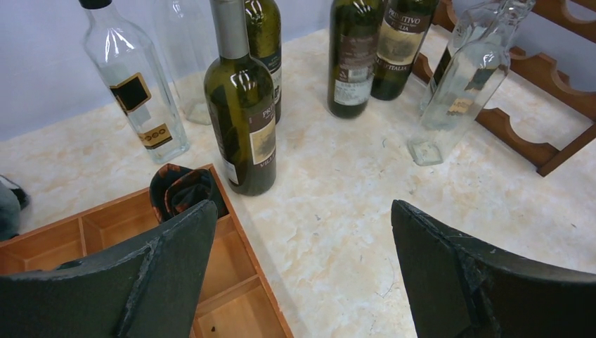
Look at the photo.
Gripper needs to go left or right to reach the orange-brown tray at (239, 313)?
A: right B: left
B: left
Compute the distance between the fingertips and the olive-green wine bottle at (239, 82).
A: 18.8 centimeters B: 28.7 centimeters
A: 18.8 centimeters
How far is the orange-brown tray at (239, 313) beyond where the jaws currently end, along the gripper axis?
A: 3.6 centimeters B: 6.8 centimeters C: 1.9 centimeters D: 12.8 centimeters
C: 1.9 centimeters
